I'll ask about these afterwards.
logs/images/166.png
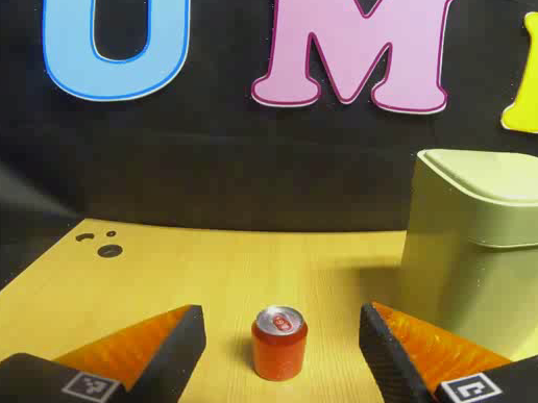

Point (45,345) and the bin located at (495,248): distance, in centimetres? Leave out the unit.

56.8

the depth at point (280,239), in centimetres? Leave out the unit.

72.8

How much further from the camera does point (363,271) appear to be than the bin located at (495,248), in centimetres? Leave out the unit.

36.8

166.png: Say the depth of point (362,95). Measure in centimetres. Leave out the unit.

54.5

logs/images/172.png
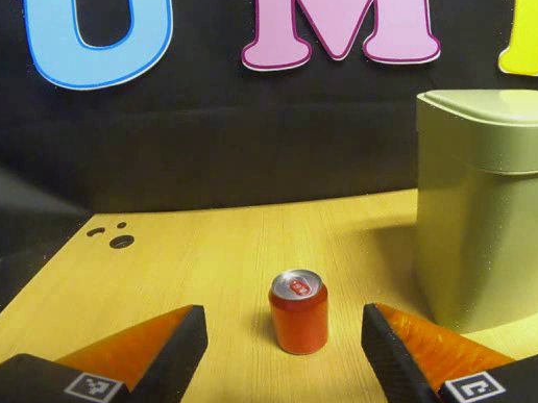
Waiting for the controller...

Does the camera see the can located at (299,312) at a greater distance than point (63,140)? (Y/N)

N

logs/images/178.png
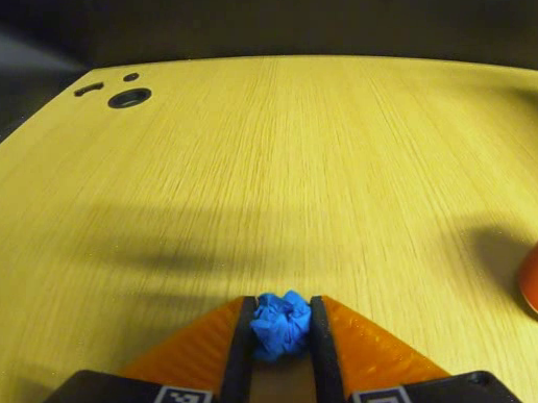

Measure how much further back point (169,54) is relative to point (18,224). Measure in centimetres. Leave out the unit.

21.1

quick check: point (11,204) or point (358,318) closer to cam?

point (358,318)

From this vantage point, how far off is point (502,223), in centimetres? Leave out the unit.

18.7

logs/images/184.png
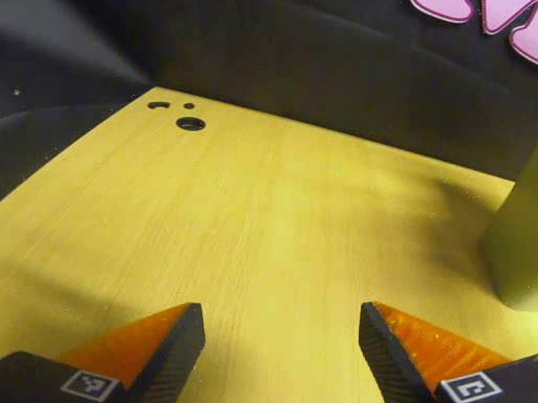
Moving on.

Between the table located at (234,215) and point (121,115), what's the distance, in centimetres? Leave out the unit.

33.9

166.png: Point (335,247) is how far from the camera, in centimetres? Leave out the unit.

69.7

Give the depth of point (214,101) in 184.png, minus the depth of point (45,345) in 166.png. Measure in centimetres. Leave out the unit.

33.1

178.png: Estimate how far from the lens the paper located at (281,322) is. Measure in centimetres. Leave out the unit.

12.2

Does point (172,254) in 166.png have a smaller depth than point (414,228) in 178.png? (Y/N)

N

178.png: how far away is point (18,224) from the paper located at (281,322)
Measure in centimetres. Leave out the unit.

20.6

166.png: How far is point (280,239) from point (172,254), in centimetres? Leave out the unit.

23.3

